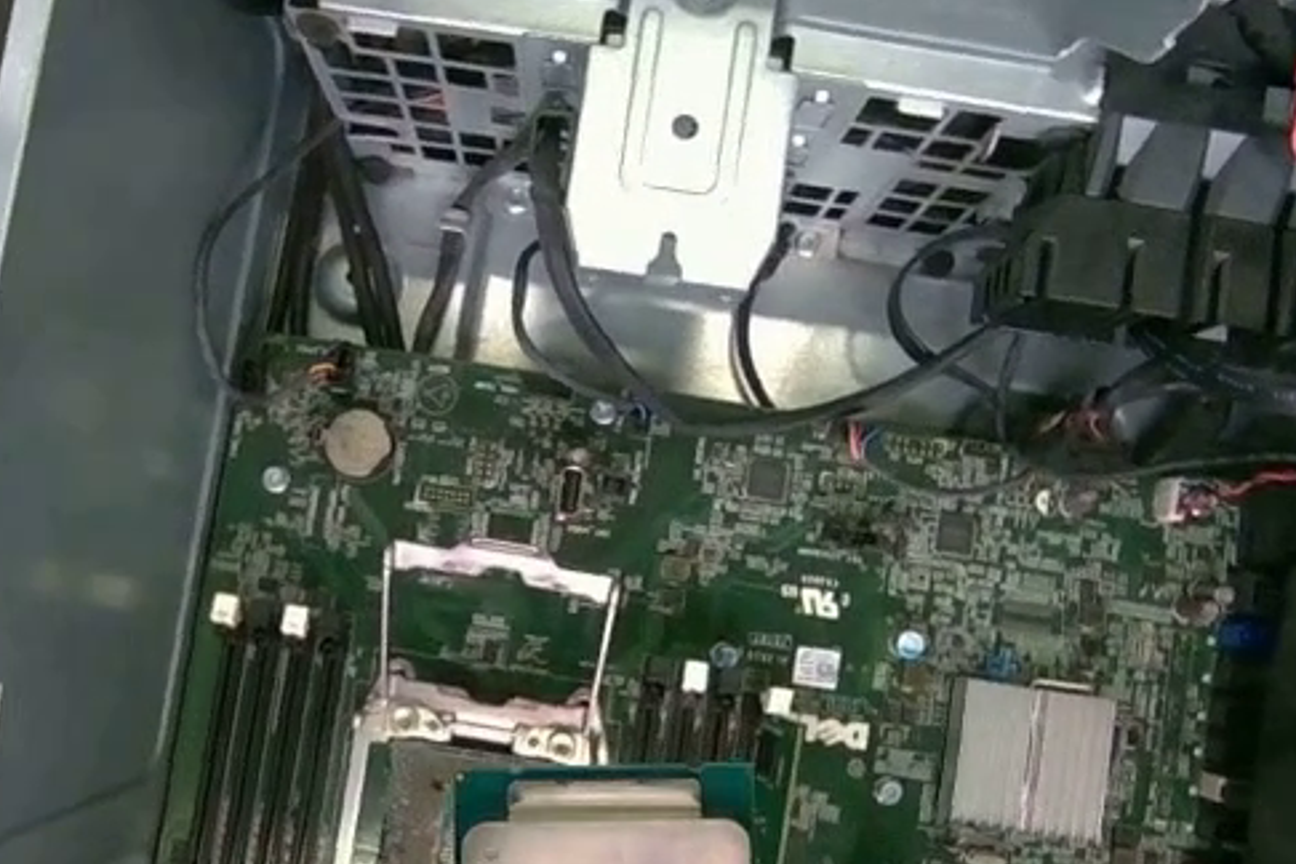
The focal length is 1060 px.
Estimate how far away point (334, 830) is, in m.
0.31
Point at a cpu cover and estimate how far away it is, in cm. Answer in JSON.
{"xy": [505, 569], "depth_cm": 31.7}
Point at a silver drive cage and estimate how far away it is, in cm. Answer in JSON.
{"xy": [692, 28], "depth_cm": 24.3}
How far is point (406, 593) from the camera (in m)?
0.32
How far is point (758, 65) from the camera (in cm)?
24.2
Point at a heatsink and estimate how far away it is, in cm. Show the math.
Position in the image: (1030, 756)
Endpoints: (953, 749), (1109, 773)
Size in the image = √((1109 - 953)² + (773 - 749)²) = 158 px
True size ≈ 4.5 cm
Distance = focal length · true size / size in the image = 1060 · 4.5 / 158 = 30.2 cm
